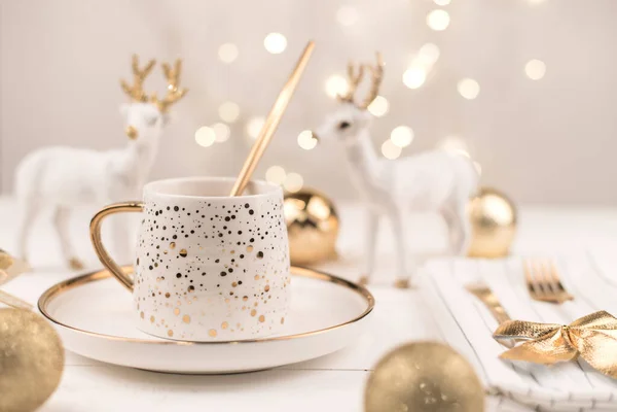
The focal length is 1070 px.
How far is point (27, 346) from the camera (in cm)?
50.9
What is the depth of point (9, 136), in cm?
113.5
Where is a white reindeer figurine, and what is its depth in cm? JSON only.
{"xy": [398, 177], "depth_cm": 78.4}
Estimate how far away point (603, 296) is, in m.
0.68
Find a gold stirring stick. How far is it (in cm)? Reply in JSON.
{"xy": [270, 122], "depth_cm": 60.9}
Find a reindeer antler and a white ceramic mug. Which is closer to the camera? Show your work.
Reindeer antler: pixel (358, 78), depth ≈ 73.4 cm
White ceramic mug: pixel (206, 260), depth ≈ 56.3 cm
Compare the depths: 56.3 < 73.4
Closer: white ceramic mug
